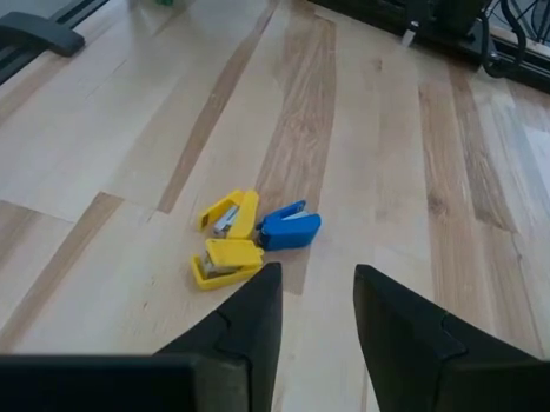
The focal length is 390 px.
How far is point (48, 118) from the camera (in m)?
0.252
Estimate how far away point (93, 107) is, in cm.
26.9
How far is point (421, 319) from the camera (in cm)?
7.2
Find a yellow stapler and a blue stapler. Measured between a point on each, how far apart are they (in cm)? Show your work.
Yellow stapler: at (229, 265), depth: about 20.4 cm
Blue stapler: at (289, 227), depth: about 23.1 cm
Offset in the image plane: about 3.8 cm
Depth offset = 23.1 - 20.4 = 2.7 cm
Distance = sqrt(offset in the image plane^2 + depth offset^2) = sqrt(3.8^2 + 2.7^2) = 4.7 cm
